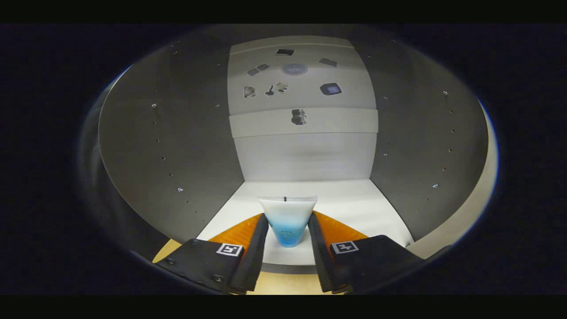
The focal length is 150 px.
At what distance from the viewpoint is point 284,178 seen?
0.385 m

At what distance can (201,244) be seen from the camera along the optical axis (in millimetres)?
69

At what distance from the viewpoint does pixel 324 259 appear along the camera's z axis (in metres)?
0.064

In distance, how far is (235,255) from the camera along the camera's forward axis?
0.210 feet

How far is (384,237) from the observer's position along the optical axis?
0.070 metres

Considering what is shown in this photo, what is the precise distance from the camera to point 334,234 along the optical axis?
9.4 cm

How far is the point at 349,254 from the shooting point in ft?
0.202

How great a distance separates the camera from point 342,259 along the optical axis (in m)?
0.058

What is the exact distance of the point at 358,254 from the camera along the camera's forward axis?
2.36 inches
